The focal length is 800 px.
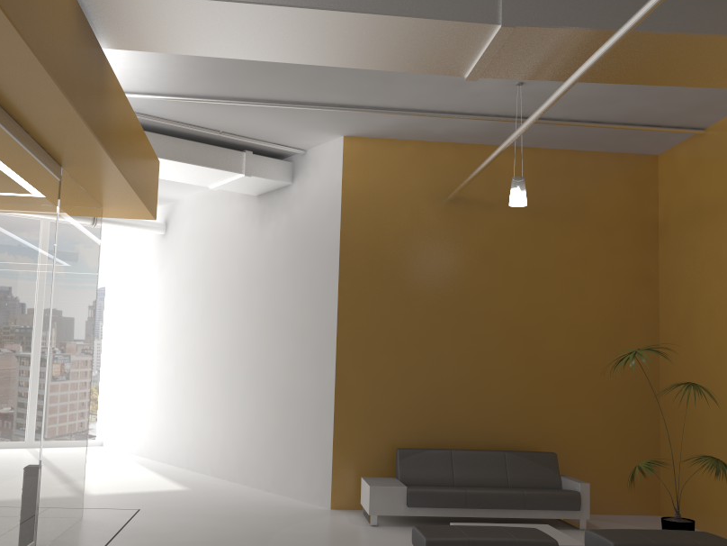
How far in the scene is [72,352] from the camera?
7.49 meters

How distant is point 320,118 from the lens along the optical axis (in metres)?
9.23

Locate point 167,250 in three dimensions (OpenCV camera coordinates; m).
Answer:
(-3.45, -0.40, 13.99)

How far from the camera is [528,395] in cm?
975

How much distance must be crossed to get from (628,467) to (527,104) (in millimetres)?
4569

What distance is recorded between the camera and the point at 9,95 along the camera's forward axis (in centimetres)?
509

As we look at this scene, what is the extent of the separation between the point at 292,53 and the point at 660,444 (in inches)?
265

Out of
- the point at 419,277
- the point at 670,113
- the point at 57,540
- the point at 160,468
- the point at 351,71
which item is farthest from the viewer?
the point at 160,468

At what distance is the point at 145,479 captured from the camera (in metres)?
11.2

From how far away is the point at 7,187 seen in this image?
5530 mm

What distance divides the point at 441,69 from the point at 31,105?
10.1ft

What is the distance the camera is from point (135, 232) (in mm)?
15358

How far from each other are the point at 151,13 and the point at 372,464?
5.82 metres

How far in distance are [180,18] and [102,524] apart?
5027 mm

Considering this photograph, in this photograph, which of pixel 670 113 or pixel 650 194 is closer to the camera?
pixel 670 113

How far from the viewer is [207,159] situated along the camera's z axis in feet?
32.9

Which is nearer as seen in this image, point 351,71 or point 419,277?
point 351,71

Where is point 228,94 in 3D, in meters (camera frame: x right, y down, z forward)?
(-1.43, -1.90, 8.50)

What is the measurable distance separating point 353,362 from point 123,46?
4.73 meters

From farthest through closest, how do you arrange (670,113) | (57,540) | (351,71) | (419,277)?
(419,277)
(670,113)
(351,71)
(57,540)

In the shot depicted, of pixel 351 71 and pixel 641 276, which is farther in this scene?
pixel 641 276

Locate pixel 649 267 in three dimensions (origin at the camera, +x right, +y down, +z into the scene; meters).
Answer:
(3.59, -0.07, 10.14)

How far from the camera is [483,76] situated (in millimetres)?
6529
